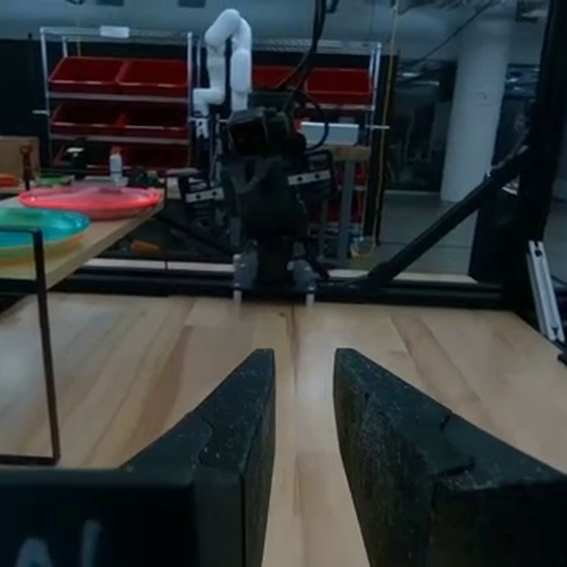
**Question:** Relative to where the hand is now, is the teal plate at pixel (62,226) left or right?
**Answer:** Left

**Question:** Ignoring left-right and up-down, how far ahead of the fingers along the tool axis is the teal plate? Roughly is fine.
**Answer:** Approx. 331 millimeters

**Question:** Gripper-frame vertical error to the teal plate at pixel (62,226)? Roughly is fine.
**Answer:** Down 43 millimeters

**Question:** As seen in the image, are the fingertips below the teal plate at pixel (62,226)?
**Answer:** Yes

